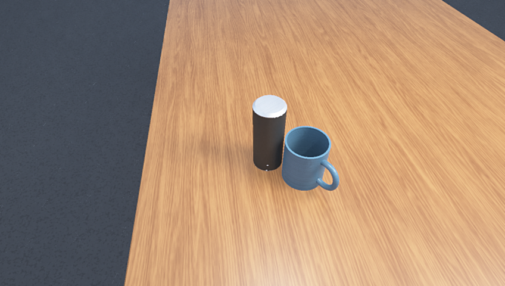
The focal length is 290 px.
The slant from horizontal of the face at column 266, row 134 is 90 degrees.
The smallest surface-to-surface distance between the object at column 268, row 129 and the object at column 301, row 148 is 0.4 centimeters.
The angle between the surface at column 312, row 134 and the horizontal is 90 degrees.
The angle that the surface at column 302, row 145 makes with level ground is 90 degrees.
